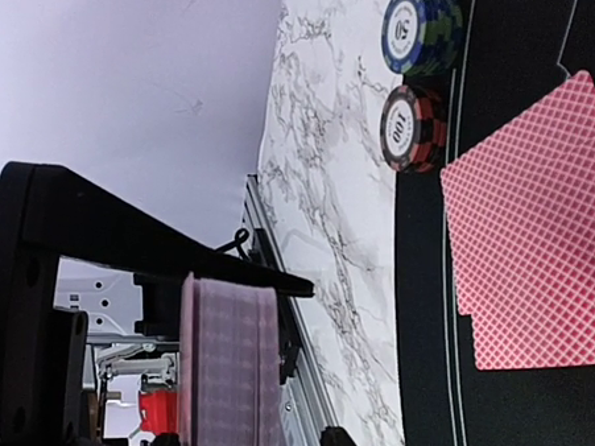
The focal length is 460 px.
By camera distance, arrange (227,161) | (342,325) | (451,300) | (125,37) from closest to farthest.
(451,300), (342,325), (125,37), (227,161)

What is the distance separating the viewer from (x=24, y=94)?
0.513 m

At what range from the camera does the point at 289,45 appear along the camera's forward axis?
445mm

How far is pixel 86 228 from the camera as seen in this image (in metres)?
0.098

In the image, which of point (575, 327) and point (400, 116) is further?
point (400, 116)

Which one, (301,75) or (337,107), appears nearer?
(337,107)

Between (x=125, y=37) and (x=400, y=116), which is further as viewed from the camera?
(x=125, y=37)

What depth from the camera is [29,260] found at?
98 mm

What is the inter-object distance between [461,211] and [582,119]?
0.070 meters

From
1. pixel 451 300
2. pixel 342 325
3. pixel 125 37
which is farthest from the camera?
pixel 125 37

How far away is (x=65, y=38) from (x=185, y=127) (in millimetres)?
204

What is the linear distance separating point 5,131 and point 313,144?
17.89 inches

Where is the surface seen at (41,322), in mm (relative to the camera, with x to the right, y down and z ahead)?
(-71, 28, 111)

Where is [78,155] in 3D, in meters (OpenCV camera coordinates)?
(-0.308, -0.097, 0.587)

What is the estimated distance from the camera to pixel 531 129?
0.139 metres

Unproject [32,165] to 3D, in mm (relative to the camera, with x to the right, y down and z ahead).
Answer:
(-63, -14, 95)

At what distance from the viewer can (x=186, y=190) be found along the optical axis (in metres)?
0.663

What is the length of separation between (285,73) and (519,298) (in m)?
0.373

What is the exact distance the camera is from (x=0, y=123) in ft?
1.729

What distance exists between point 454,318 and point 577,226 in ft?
0.246

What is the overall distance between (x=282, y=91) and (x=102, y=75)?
247mm

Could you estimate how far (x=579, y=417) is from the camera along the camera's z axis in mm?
112

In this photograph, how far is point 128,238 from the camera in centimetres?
10.3
